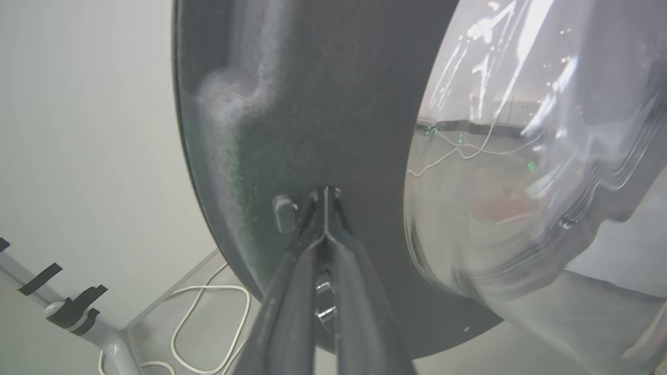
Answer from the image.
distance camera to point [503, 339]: 50.9 centimeters
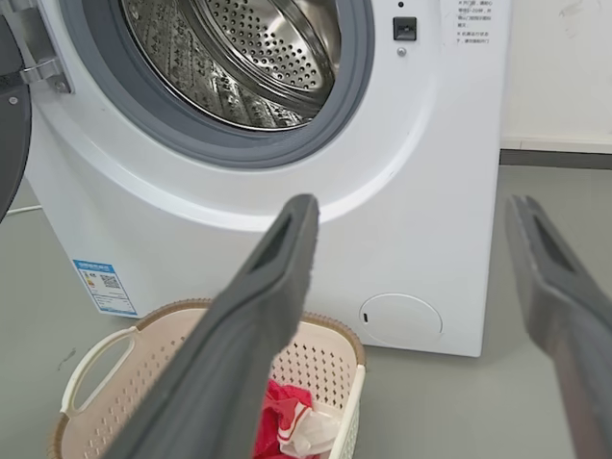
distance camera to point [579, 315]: 7.6 centimeters
